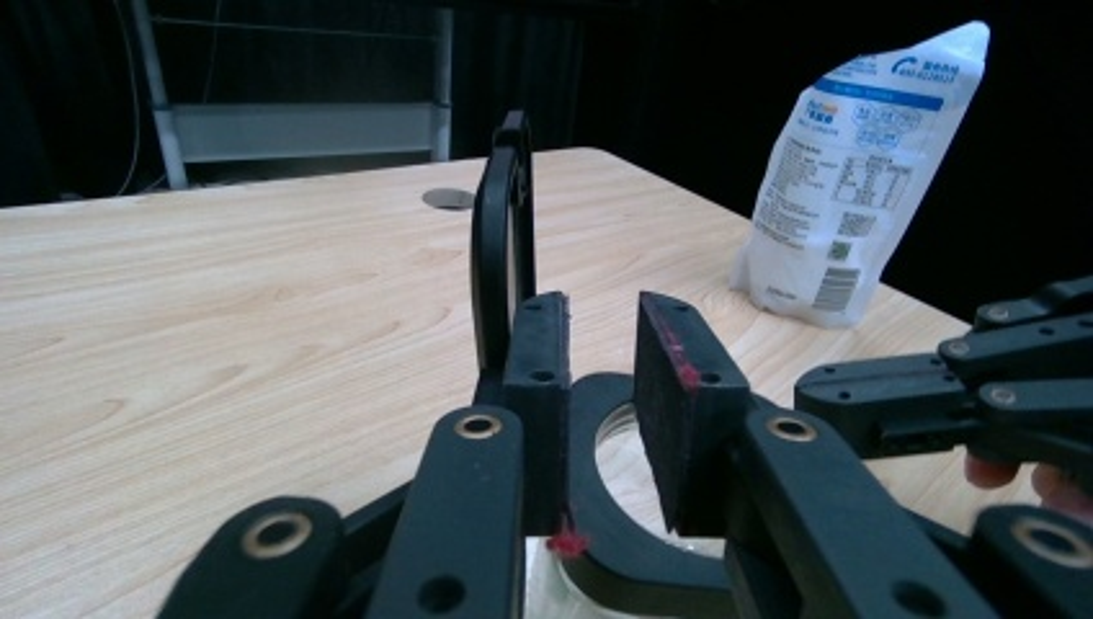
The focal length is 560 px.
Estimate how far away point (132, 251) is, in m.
0.352
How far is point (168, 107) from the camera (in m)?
1.331
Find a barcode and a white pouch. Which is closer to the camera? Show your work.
Barcode: at (841, 277), depth ≈ 36.9 cm
White pouch: at (875, 122), depth ≈ 32.4 cm
Compare the depths: 32.4 < 36.9
Answer: white pouch
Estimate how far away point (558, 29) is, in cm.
178.2
